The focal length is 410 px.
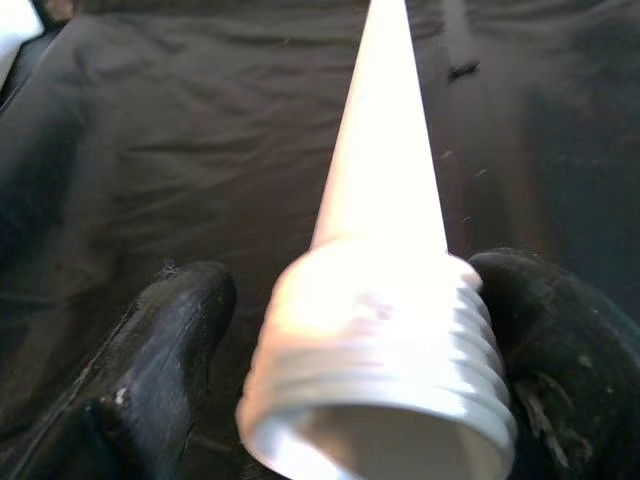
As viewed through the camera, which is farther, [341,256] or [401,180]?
[401,180]

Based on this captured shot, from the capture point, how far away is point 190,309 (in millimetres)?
70

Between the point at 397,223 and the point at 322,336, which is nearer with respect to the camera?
the point at 322,336

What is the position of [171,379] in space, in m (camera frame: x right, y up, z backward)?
(-0.023, -0.023, -0.063)

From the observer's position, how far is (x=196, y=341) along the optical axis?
71 millimetres

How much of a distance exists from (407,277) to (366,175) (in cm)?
5.0

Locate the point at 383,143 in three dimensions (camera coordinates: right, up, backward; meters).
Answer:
(0.019, 0.028, -0.124)

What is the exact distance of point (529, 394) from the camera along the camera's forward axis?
0.070m

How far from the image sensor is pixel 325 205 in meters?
0.112

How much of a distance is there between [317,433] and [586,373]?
4.5 centimetres

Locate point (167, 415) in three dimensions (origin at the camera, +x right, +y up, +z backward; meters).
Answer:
(-0.024, -0.028, -0.063)

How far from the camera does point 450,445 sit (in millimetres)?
66

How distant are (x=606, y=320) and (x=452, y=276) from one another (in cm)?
2.3

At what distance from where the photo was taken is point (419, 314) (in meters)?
0.063

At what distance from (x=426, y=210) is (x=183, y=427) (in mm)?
72

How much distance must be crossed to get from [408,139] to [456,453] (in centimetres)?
9.2

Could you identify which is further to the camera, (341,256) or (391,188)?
(391,188)

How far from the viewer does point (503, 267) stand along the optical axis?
0.080 meters

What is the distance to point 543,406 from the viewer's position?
0.221 feet

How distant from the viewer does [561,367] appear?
0.065 meters

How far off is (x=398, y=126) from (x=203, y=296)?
88mm
